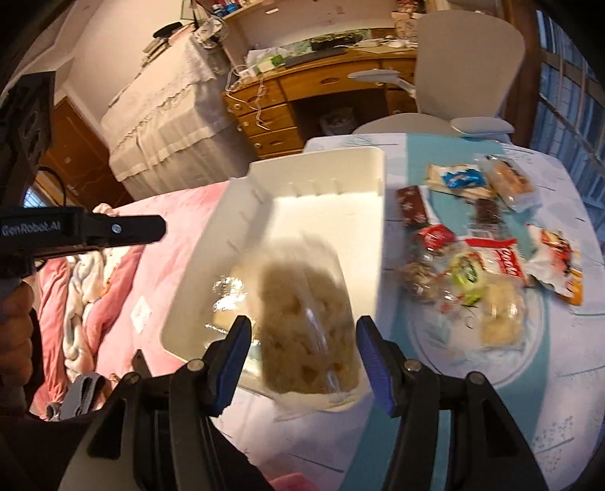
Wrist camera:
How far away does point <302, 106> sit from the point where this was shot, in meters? about 1.125 m
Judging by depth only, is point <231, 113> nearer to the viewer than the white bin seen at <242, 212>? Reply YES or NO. NO
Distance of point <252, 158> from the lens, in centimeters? about 141.2 cm
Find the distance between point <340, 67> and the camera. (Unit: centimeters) about 76.0 cm
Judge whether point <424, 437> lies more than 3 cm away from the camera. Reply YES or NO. YES
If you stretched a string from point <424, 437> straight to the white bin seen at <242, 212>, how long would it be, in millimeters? about 389 mm
